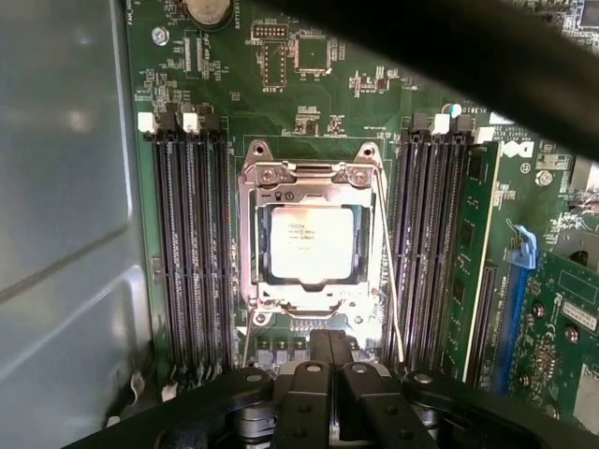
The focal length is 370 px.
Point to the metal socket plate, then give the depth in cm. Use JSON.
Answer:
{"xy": [254, 235], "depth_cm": 19.5}

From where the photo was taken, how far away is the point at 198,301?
208 mm

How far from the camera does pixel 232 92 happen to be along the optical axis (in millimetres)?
181

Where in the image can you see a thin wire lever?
(392,285)

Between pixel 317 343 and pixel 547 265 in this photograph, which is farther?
pixel 547 265

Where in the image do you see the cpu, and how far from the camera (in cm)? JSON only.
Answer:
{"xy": [311, 243], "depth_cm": 19.3}

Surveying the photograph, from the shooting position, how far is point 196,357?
21.6 cm

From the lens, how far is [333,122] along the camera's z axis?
185 mm

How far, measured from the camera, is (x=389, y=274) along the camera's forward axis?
204 mm

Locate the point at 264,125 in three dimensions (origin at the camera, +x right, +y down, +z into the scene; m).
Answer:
(-0.018, -0.052, 0.185)

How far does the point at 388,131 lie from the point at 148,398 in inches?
7.72

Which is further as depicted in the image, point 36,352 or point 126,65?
point 126,65

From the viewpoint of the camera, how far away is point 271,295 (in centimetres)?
19.9

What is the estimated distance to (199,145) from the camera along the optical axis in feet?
0.60

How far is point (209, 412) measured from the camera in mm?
90

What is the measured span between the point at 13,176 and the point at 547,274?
0.22 meters

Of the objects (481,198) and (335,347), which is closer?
(335,347)

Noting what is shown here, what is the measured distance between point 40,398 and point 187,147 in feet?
0.39

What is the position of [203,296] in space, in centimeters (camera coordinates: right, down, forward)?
(-5.4, 3.7, 20.6)

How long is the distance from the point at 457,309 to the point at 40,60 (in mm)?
209
